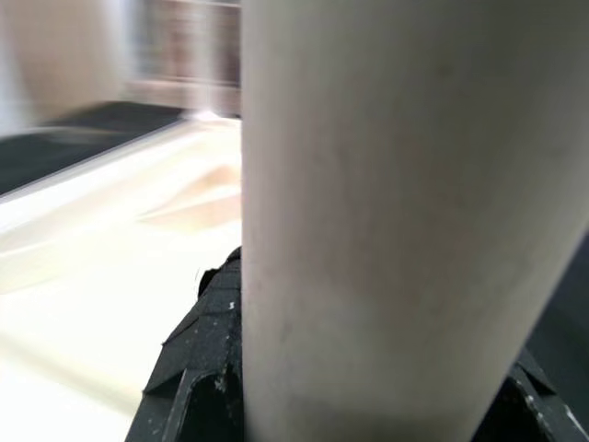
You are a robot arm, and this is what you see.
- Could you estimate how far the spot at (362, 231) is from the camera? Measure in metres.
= 0.048
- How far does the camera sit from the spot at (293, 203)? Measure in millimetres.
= 51
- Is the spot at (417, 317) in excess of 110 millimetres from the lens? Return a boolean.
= false
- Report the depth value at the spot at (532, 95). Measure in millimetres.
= 42
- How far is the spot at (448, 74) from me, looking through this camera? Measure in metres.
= 0.041
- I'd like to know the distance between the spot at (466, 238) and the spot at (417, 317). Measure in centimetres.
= 1.3
